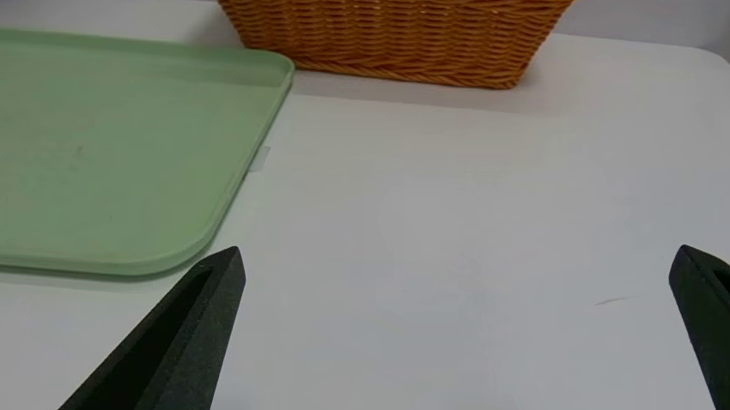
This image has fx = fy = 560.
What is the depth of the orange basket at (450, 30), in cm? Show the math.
Actual span ≈ 23.7 cm
Edges: (238, 32), (549, 32)
Span in pixels = 549 − 238 = 311 px
Distance = focal length × actual span ÷ span in pixels = 560 × 23.7 ÷ 311 = 42.7 cm
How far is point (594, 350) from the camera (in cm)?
24.8
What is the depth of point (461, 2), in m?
0.384
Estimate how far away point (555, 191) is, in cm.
34.2
